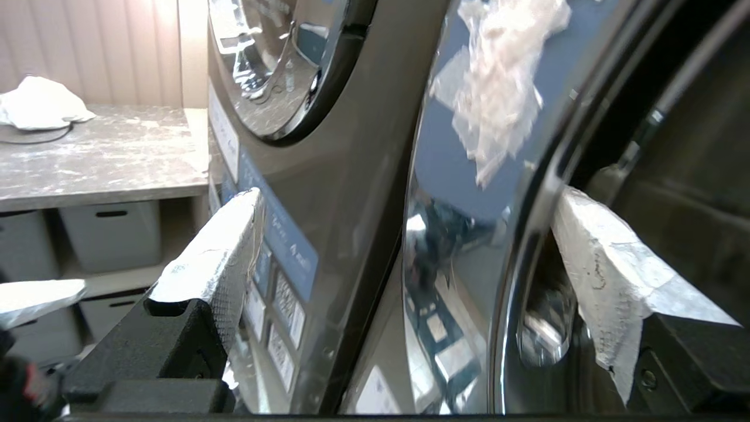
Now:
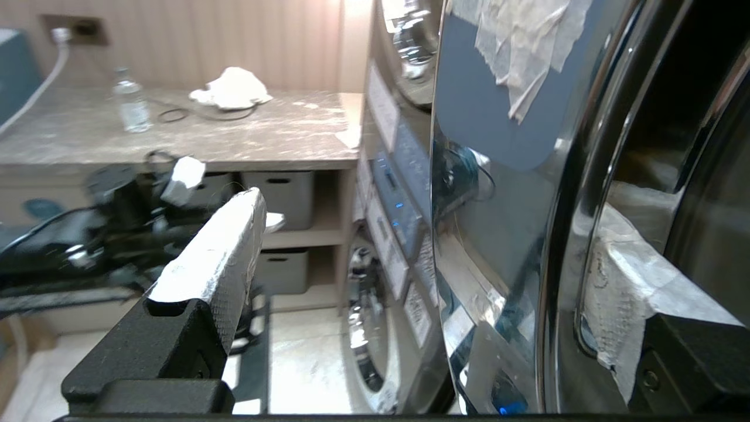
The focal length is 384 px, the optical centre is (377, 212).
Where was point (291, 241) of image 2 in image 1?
[137, 281]
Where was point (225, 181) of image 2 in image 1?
[30, 221]
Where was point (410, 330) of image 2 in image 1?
[277, 375]
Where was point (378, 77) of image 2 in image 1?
[216, 97]
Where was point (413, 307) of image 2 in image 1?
[276, 348]
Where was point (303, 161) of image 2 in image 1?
[141, 190]
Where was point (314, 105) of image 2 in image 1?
[153, 123]
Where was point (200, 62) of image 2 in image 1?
out of view
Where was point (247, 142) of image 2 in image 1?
[61, 170]
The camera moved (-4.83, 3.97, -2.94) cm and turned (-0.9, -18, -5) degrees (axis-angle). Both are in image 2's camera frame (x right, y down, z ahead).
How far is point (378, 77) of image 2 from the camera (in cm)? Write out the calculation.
Same point in image 1: (216, 97)
Lens distortion: small
With the camera's turn undone = (216, 97) rotated by (0.9, 18, 5) degrees = (354, 91)
Parallax in x = 354 - 378 = -24 px
Pixels from centre = 354 - 377 = -23 px
Depth = (focal length * move right - pixels from centre * move ahead) / parallax = (384 * (-4.83) - (-23) * (-2.94)) / (-24) = (-1854.72 - 67.62) / (-24) = -1922.34 / (-24) = 80.1 cm
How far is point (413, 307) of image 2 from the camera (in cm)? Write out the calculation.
Same point in image 1: (276, 348)
Lens distortion: small
With the camera's turn undone = (276, 348) rotated by (0.9, 18, 5) degrees = (388, 333)
Parallax in y = 333 - 307 = 26 px
Pixels from centre = 333 - 212 = 121 px
Depth = (focal length * move down - pixels from centre * move ahead) / parallax = (384 * 3.97 - 121 * (-2.94)) / 26 = (1524.48 - (-355.74)) / 26 = 1880.22 / 26 = 72.3 cm
